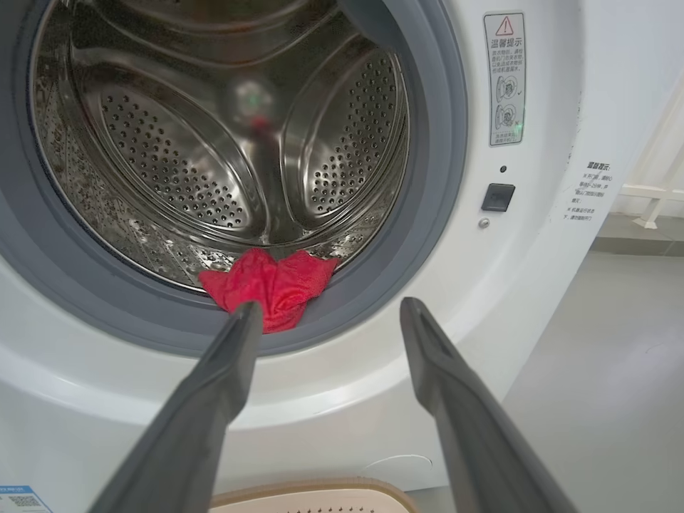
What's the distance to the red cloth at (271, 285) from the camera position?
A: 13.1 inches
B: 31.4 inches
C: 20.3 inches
A
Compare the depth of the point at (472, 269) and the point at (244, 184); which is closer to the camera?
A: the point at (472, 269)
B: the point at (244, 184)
A
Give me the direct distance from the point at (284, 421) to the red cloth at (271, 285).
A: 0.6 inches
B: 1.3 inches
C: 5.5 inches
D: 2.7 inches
C
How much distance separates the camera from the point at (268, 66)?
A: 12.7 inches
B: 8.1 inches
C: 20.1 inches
C
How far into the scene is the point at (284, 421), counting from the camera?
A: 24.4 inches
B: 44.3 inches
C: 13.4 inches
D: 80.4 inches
C
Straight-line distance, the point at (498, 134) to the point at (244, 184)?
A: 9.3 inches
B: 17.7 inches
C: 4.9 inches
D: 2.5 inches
B
